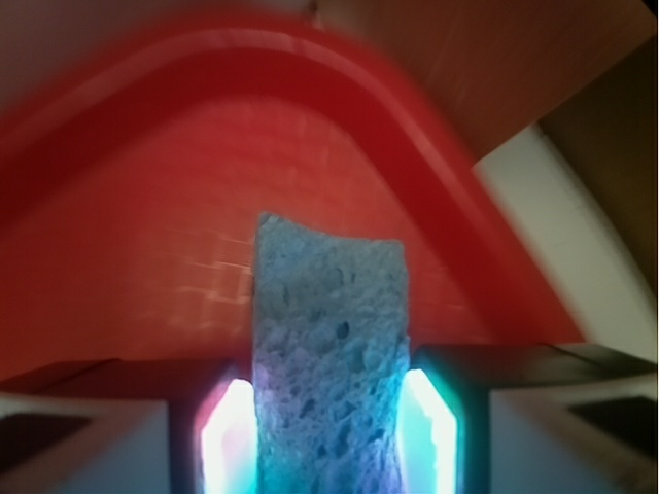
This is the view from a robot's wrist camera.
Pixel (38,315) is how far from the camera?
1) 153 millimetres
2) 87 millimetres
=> 2
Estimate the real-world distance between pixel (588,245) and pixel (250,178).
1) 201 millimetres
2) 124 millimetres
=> 2
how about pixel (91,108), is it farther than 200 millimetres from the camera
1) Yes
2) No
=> 2
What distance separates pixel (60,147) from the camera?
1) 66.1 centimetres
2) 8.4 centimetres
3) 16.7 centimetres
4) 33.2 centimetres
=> 2
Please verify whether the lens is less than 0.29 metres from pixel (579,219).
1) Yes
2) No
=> 1
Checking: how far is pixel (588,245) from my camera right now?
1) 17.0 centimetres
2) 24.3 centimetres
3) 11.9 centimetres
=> 3
